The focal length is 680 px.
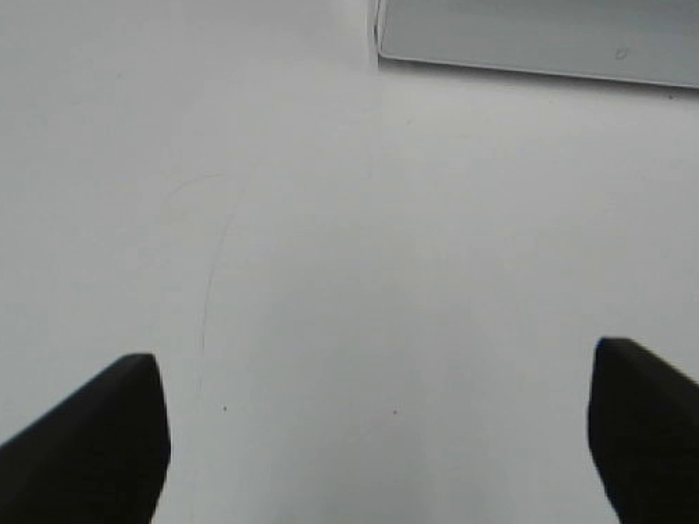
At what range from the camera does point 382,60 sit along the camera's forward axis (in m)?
0.515

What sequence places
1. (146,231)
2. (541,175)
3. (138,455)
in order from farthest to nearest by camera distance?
(541,175) → (146,231) → (138,455)

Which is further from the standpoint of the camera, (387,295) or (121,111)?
(121,111)

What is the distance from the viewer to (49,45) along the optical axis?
49.1 cm

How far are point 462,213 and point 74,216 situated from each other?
0.787ft

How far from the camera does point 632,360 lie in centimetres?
10.6

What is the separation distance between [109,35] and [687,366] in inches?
17.60

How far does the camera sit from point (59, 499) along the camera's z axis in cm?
8.7

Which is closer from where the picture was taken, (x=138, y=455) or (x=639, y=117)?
(x=138, y=455)

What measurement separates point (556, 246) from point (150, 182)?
0.860ft

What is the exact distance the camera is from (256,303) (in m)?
0.401

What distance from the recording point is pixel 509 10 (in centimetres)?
44.8

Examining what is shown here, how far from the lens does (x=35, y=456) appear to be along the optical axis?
3.46 inches

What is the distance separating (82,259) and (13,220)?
0.165 feet

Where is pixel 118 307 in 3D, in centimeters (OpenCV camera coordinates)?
(-12.8, 2.5, 39.2)

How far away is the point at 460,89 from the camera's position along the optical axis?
50.5 centimetres

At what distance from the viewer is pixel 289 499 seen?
34.6cm

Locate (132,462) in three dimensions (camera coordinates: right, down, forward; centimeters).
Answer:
(-3.3, 3.0, 10.8)

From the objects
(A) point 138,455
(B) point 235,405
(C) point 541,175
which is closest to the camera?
(A) point 138,455

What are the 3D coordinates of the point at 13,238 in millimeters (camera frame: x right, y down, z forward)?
(-194, -14, 409)

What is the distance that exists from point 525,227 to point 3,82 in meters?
0.361

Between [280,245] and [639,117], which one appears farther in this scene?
[639,117]

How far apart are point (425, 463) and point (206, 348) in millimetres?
134
